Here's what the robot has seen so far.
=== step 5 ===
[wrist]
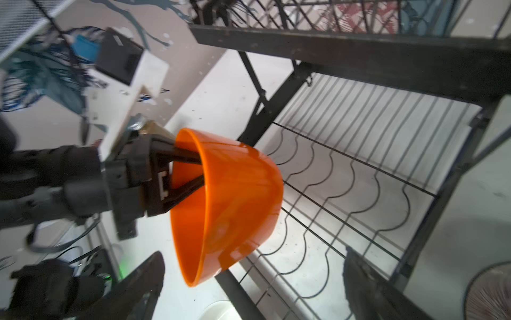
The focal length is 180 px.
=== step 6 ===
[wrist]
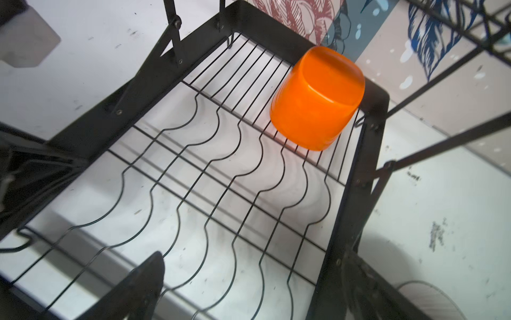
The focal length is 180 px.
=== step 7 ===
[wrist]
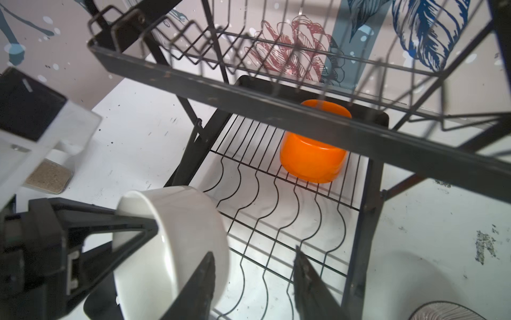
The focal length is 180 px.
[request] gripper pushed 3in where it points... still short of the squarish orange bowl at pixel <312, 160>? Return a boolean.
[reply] True
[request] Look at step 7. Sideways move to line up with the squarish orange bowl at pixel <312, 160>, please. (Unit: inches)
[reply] Right 3.4in
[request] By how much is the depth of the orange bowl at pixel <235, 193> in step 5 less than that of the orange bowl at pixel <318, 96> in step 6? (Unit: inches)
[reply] 3.3in
